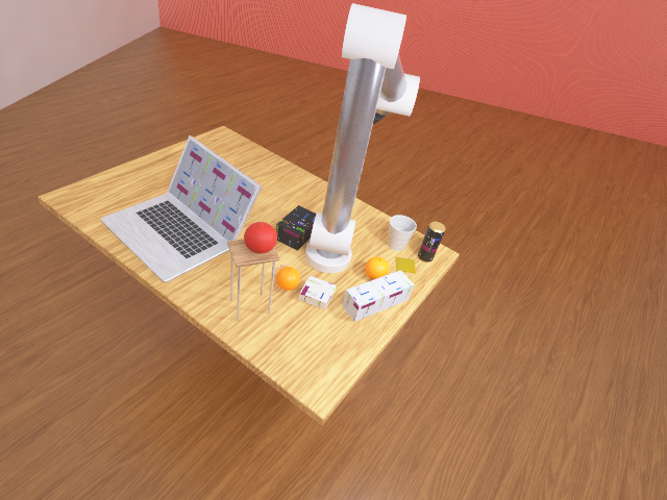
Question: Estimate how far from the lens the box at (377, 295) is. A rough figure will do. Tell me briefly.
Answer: Estimated at 122 cm.

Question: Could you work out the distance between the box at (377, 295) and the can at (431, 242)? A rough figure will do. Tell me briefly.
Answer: Approximately 30 cm.

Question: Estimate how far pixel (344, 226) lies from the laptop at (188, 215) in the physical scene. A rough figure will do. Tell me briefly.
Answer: Estimated: 52 cm.

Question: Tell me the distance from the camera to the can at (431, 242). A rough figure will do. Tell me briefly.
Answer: About 140 cm.

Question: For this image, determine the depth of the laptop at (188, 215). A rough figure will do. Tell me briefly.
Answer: That's 142 cm.

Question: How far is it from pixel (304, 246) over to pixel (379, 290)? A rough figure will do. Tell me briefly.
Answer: Looks like 31 cm.

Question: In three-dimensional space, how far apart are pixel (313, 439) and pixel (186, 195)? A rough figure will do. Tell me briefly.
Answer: Best guess: 99 cm.

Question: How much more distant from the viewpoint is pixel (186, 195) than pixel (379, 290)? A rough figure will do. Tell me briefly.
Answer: Roughly 21 cm.

